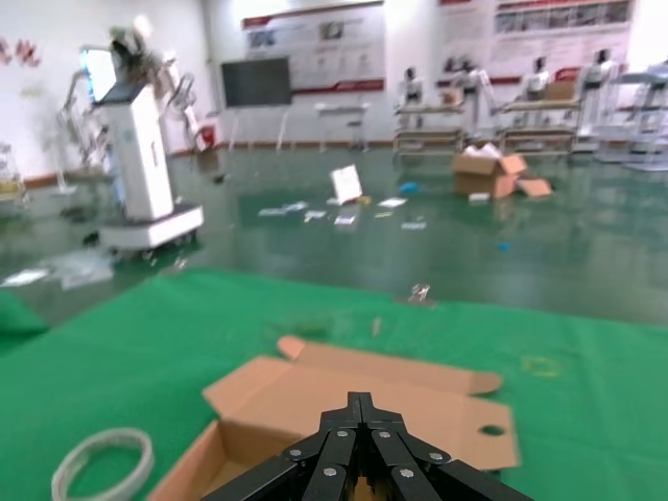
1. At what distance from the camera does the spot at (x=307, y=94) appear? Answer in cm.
Approximately 752.2 centimeters
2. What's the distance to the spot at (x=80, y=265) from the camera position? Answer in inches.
Approximately 111.6 inches
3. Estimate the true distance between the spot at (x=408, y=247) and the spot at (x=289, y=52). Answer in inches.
Approximately 224.8 inches
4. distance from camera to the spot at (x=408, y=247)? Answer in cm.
Approximately 315.3 centimeters
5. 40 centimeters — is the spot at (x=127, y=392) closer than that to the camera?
No
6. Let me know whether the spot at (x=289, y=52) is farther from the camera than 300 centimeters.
Yes
